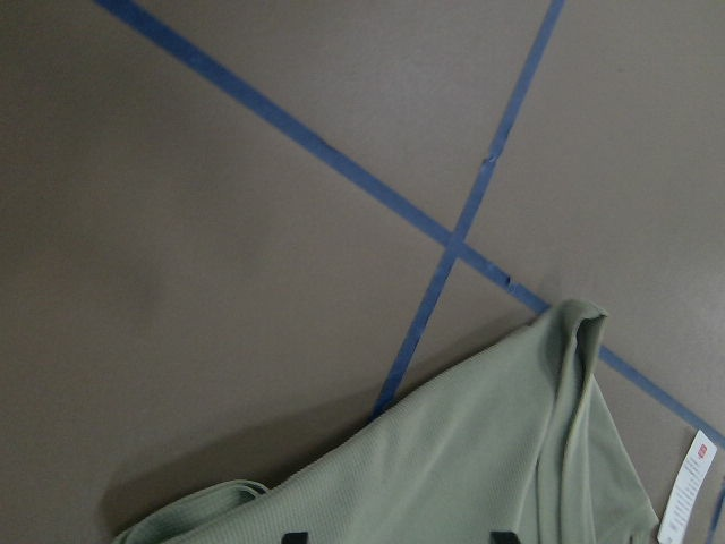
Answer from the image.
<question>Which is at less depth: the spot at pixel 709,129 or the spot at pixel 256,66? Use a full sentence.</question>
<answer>Measured from the camera, the closer of the spot at pixel 709,129 and the spot at pixel 256,66 is the spot at pixel 256,66.</answer>
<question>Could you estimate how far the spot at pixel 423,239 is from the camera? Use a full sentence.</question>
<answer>The picture puts the spot at pixel 423,239 at a depth of 0.293 metres.</answer>
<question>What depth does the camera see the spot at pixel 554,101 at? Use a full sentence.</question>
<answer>Looking through the camera, the spot at pixel 554,101 is about 0.344 metres away.</answer>
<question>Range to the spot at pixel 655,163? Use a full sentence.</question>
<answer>The camera depth at the spot at pixel 655,163 is 0.403 metres.</answer>
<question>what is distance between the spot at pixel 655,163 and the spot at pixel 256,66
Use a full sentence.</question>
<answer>A straight line from the spot at pixel 655,163 to the spot at pixel 256,66 would be 0.317 metres long.</answer>
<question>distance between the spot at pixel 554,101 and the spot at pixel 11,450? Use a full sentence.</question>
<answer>The distance from the spot at pixel 554,101 to the spot at pixel 11,450 is 0.348 metres.</answer>
